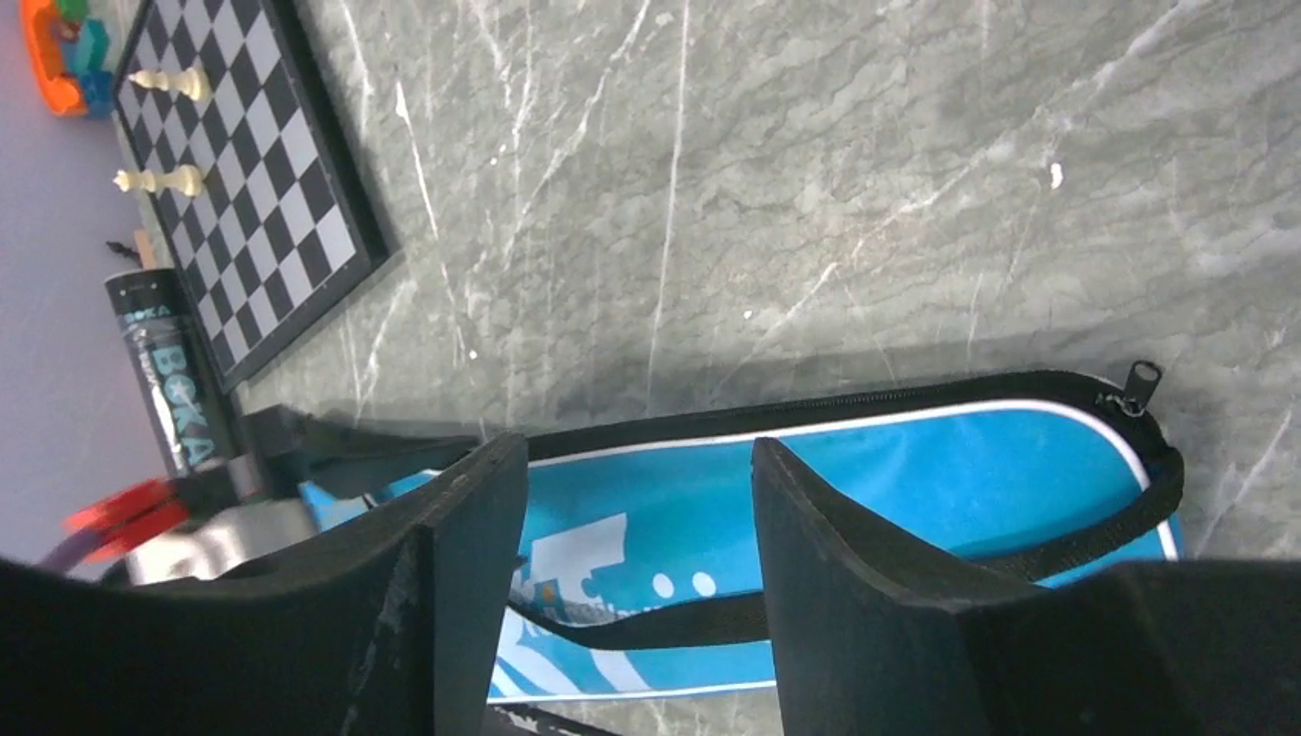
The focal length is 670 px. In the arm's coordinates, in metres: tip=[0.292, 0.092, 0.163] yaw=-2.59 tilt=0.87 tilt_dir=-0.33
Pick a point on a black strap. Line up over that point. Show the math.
Black strap: pixel (724, 620)
Spot straight below the gripper: (879, 339)
Offset right in the picture ≈ -0.046 m
Offset up in the picture ≈ -0.126 m
Picture right, in the arm's axes = (cos(yaw), sin(yaw)) = (cos(-2.59), sin(-2.59)) = (-0.852, -0.524)
Picture up, in the arm's axes = (-sin(yaw), cos(yaw)) = (0.524, -0.852)
Move = offset right · picture right + offset up · picture up = -0.046 · (-0.852, -0.524) + (-0.126) · (0.524, -0.852) = (-0.027, 0.131) m
Goal = tip + move = (0.292, 0.092) + (-0.027, 0.131) = (0.265, 0.223) m
Length of the move = √((-0.027)² + 0.131²) = 0.134 m
Already lined up (within 0.02 m)? 0.134 ≥ 0.02, so no
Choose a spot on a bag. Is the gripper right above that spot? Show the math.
Bag: pixel (1017, 463)
Spot straight below the gripper: (879, 339)
Offset right in the picture ≈ 0.059 m
Offset up in the picture ≈ -0.030 m
Picture right, in the arm's axes = (cos(yaw), sin(yaw)) = (cos(-2.59), sin(-2.59)) = (-0.852, -0.524)
Picture up, in the arm's axes = (-sin(yaw), cos(yaw)) = (0.524, -0.852)
Move = offset right · picture right + offset up · picture up = 0.059 · (-0.852, -0.524) + (-0.030) · (0.524, -0.852) = (-0.066, -0.005) m
Goal = tip + move = (0.292, 0.092) + (-0.066, -0.005) = (0.226, 0.087) m
Length of the move = √((-0.066)² + (-0.005)²) = 0.066 m
Lined up (within 0.02 m)? 0.066 ≥ 0.02, so no
